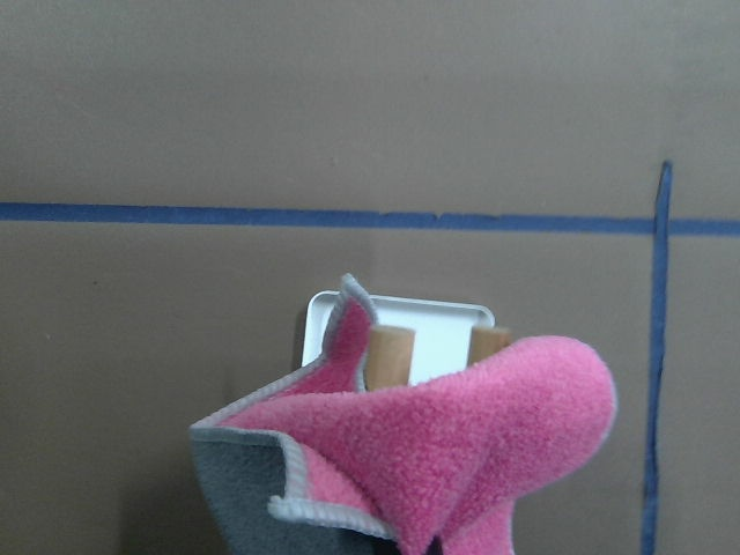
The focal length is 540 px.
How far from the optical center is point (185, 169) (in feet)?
0.996

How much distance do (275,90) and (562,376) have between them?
231 mm

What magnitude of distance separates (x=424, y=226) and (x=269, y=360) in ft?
0.388

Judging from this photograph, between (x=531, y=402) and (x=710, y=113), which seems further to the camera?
(x=710, y=113)

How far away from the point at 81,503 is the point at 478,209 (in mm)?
283

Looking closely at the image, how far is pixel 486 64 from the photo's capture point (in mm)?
310

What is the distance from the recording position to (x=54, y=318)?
11.90 inches

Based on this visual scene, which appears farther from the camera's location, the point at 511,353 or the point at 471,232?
the point at 471,232

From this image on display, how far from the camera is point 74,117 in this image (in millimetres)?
300

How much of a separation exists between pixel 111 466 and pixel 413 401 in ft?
0.781

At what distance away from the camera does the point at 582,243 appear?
1.039 ft

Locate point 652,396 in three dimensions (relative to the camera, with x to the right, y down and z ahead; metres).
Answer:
(0.169, 0.069, 0.322)

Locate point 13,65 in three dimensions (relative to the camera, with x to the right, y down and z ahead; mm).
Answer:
(-199, -120, 297)

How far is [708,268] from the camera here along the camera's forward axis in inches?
12.65

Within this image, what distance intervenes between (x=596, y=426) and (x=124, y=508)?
0.272m

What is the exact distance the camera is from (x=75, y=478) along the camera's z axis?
12.03 inches

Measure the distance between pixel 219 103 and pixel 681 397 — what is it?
0.322 meters

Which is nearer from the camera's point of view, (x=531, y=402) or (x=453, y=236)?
(x=531, y=402)

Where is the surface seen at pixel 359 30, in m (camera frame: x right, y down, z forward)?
(-0.007, -0.142, 0.306)

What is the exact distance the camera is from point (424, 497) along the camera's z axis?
14.2 cm

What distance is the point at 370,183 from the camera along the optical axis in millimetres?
309
